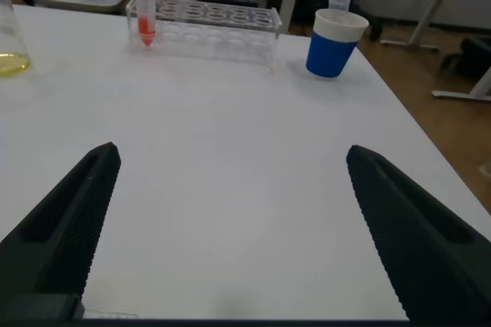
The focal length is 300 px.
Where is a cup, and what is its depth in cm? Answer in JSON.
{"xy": [339, 26], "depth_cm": 41.9}
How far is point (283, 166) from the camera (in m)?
0.33
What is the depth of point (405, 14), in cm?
317.5
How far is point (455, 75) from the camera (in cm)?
236.4
